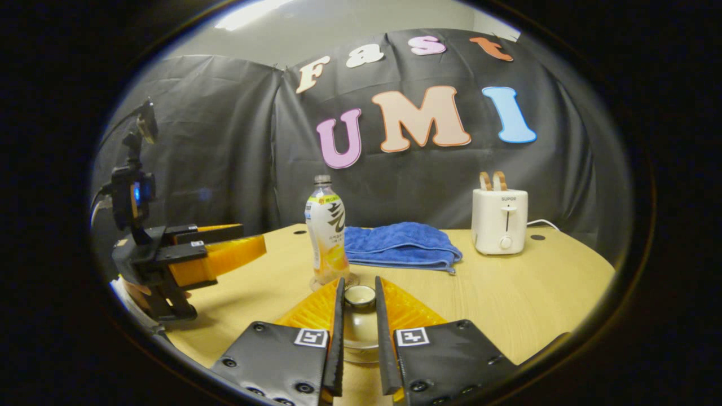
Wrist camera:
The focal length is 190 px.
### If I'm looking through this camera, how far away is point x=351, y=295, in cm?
approx. 11.9 cm

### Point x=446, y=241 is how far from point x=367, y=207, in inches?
approx. 18.2 in

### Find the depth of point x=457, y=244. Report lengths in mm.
approx. 451 mm

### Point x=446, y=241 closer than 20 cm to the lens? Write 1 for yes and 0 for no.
0

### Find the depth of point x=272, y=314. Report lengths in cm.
approx. 19.7 cm

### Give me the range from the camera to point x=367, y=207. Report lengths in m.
approx. 0.822 m

